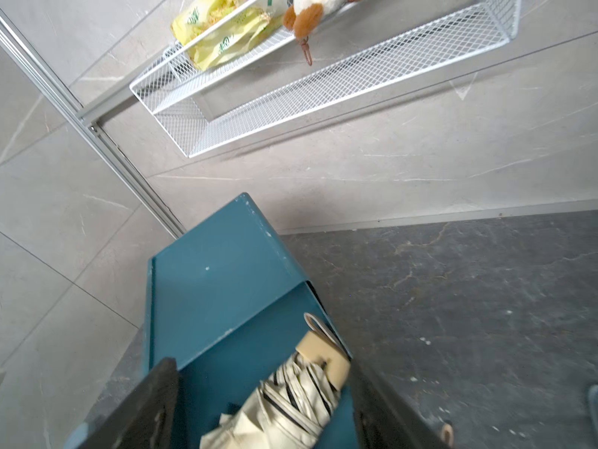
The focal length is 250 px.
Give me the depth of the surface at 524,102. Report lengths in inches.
Estimated at 14.7 inches.
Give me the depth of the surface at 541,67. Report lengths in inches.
Estimated at 13.6 inches.
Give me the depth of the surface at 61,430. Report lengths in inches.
Estimated at 19.0 inches.
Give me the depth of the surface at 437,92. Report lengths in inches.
Estimated at 15.3 inches.
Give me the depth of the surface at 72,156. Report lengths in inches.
Estimated at 21.2 inches.
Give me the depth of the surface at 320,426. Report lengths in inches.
Estimated at 7.8 inches.
